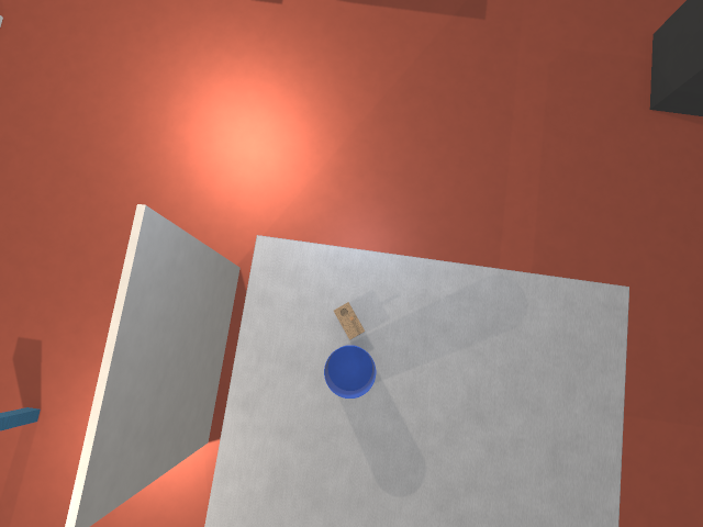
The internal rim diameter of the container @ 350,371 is 4 inches.
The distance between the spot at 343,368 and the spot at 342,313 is 5 inches.
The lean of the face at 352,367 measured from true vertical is 90°.
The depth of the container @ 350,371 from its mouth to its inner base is 6 inches.
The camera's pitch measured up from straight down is 9°.
